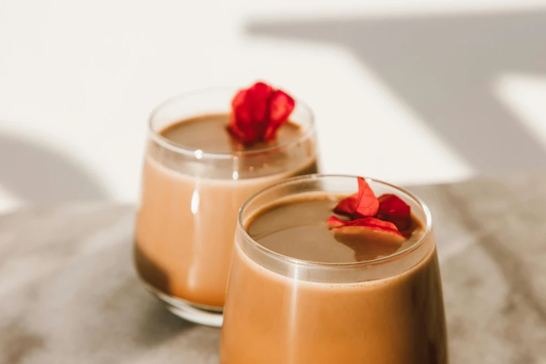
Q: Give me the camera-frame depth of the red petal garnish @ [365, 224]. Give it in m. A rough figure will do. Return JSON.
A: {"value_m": 0.41}
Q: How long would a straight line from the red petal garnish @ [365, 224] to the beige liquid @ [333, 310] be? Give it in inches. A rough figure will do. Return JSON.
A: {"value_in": 2}
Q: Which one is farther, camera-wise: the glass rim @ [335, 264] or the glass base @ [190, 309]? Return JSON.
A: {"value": "glass base"}
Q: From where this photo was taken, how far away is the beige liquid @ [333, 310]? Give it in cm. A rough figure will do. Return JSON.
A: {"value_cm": 38}
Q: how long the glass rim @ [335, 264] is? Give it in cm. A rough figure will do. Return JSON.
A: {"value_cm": 7}
